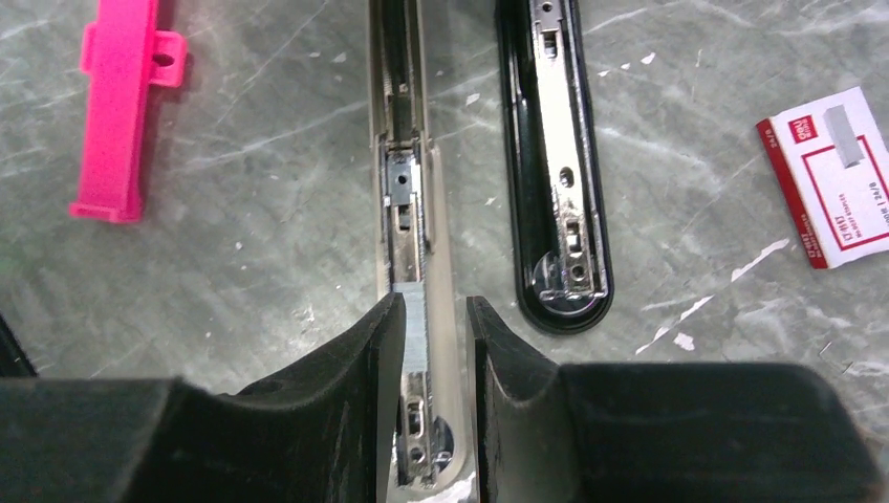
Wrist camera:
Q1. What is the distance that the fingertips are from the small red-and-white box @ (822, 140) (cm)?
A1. 17.7 cm.

